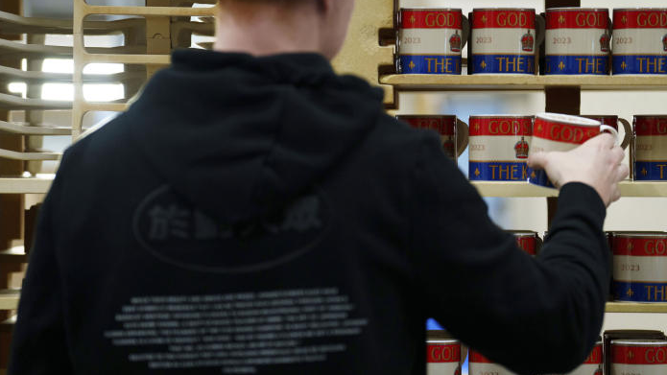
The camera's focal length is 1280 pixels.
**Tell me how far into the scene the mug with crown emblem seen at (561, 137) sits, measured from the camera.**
about 173.0 centimeters

